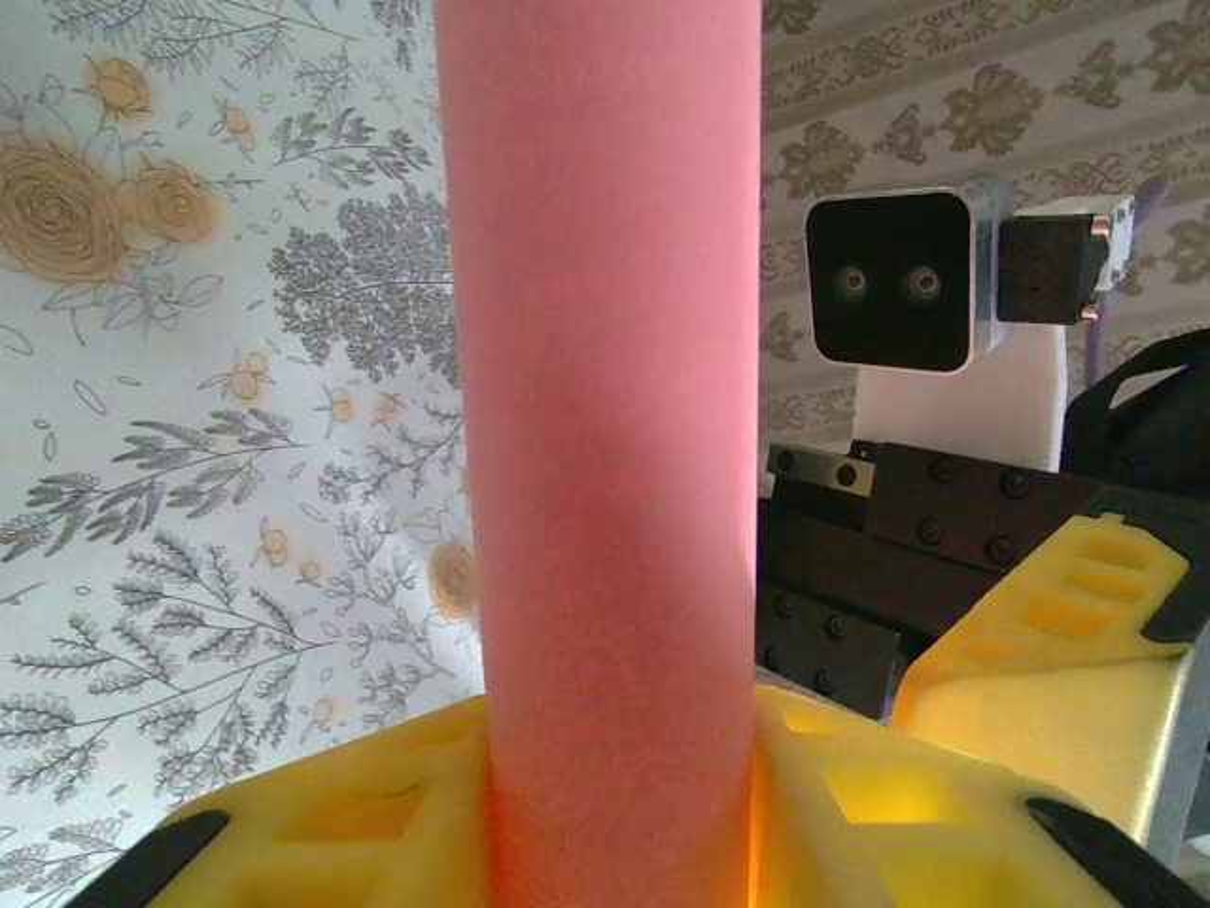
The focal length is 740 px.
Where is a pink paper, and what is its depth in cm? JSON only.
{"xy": [602, 122], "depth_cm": 5.1}
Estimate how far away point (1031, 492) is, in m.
0.161
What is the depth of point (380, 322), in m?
0.348
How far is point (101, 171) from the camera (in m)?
0.239
